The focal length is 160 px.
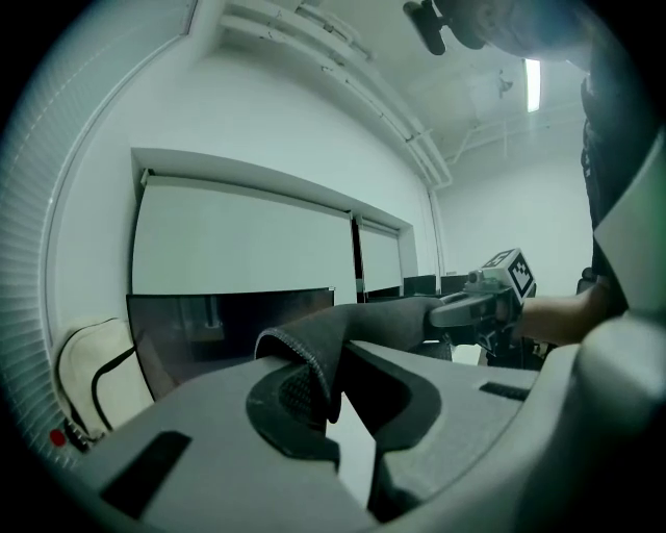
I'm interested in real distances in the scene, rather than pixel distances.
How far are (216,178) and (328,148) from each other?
74.0cm

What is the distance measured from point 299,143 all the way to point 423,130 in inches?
61.45

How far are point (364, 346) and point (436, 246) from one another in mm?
2806

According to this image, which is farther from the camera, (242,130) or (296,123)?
(296,123)

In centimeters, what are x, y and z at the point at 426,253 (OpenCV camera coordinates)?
(121.1, -15.8, 188.2)

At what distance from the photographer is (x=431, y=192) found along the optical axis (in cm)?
241.0

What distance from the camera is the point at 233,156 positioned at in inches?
21.91

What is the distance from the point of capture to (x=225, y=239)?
65.7cm

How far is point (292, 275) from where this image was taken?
2.839ft

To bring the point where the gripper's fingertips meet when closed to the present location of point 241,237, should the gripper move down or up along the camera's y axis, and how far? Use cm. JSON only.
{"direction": "up", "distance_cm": 19.1}

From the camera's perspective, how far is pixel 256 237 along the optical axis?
2.478 feet

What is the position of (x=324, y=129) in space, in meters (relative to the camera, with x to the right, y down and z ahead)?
(-0.068, -1.005, 0.948)

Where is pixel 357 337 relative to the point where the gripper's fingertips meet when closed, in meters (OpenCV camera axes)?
(0.011, 0.004, 0.008)

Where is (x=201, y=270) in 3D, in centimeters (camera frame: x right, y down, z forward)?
(-58.8, 2.0, 58.2)

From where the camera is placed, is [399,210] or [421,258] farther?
[421,258]

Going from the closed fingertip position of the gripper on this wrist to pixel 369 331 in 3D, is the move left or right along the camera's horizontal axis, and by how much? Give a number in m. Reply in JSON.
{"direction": "right", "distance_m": 0.023}

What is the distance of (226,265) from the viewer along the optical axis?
65.4cm

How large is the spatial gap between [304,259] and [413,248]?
4.274 feet

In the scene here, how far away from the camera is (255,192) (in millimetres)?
764

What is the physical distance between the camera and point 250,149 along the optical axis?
0.607 metres

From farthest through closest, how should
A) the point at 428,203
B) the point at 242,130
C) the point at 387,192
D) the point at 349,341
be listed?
1. the point at 428,203
2. the point at 387,192
3. the point at 242,130
4. the point at 349,341

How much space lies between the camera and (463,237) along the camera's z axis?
2.224 meters

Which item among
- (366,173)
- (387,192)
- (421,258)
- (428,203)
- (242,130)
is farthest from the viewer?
(428,203)

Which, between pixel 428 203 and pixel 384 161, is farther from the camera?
pixel 428 203

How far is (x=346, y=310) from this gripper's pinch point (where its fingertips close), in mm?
22

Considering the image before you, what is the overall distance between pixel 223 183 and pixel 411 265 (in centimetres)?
181.2

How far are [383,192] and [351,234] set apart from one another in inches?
21.74
